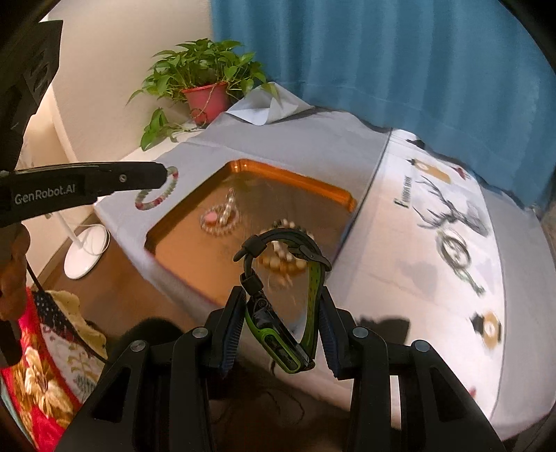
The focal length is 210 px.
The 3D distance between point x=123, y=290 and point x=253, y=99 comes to 0.941 meters.
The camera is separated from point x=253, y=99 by 0.543 meters.
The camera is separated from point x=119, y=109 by 0.419 meters.
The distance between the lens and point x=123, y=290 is 0.769 meters.
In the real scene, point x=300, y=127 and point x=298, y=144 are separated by 0.115 meters, point to point.
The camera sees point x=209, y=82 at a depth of 0.492 meters.
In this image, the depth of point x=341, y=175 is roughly 0.386 meters.
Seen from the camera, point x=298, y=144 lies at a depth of 0.475 meters.
